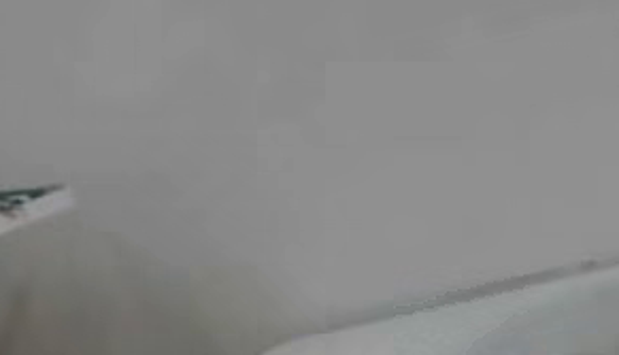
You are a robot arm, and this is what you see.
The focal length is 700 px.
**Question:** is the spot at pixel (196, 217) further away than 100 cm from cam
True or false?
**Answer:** false

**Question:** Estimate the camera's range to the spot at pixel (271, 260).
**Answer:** 73.8 cm

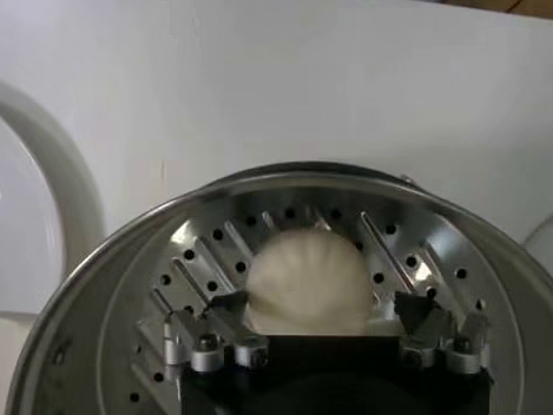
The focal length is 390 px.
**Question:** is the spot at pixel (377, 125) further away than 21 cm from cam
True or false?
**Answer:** true

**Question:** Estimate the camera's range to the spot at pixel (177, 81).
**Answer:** 37.7 cm

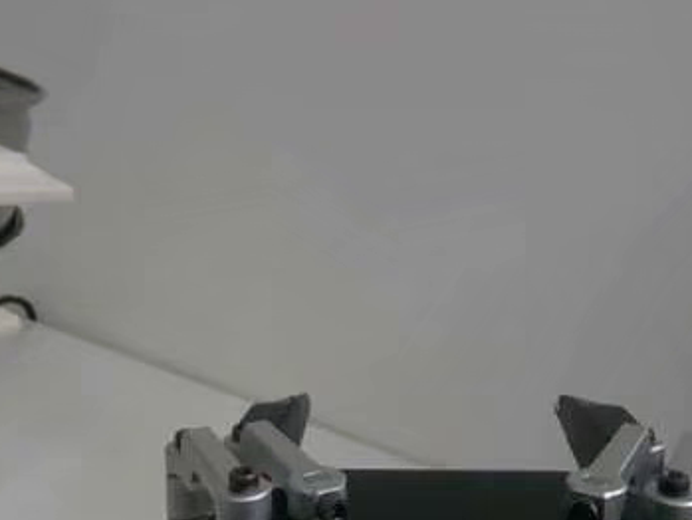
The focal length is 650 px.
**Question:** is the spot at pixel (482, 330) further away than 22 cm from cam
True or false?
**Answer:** true

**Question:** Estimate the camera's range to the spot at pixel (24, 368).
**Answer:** 53.0 cm

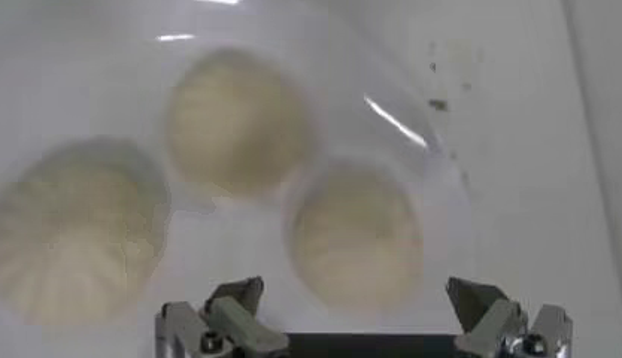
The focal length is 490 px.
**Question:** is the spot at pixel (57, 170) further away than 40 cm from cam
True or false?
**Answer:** false

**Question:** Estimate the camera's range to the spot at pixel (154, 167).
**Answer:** 28.6 cm

